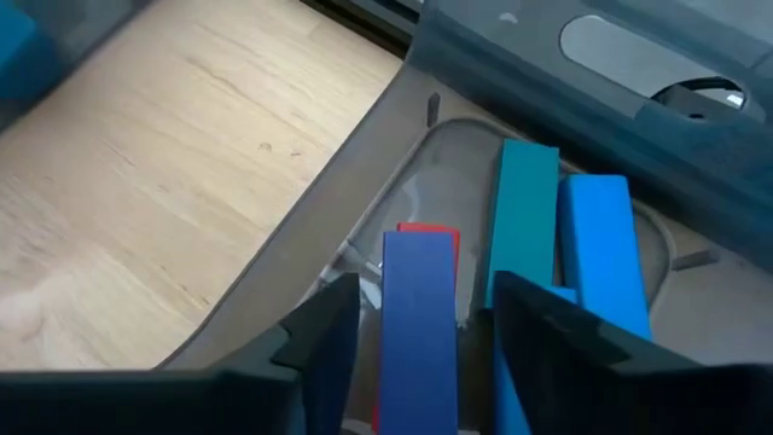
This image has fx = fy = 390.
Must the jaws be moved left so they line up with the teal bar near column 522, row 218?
no
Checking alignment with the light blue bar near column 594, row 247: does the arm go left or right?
right
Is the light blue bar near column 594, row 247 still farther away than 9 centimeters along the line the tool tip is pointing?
no
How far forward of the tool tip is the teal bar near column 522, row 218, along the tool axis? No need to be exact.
about 5 centimeters
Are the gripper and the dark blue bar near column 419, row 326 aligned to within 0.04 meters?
yes
